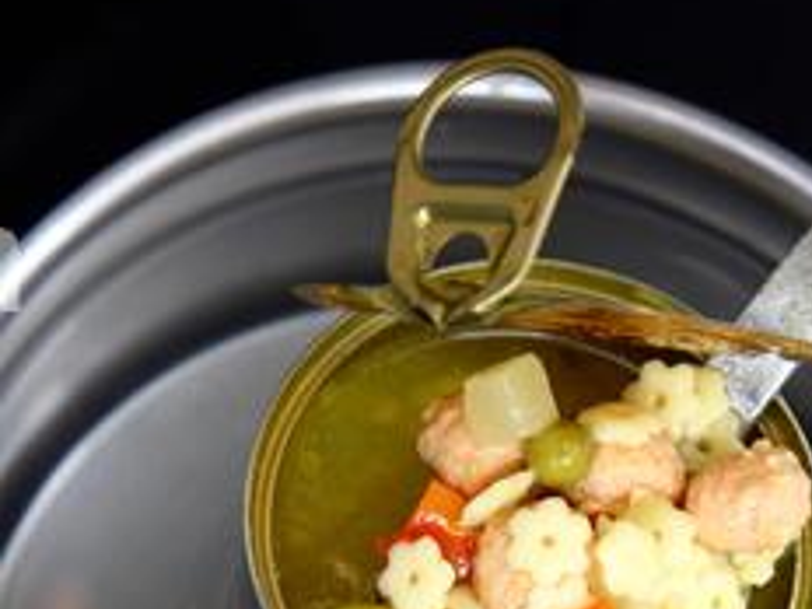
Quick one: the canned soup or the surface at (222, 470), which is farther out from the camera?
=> The surface at (222, 470).
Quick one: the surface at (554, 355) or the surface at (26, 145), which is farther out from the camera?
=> The surface at (26, 145).
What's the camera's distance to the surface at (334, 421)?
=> 47.9 cm.
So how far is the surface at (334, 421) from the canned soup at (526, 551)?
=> 3.8 cm.
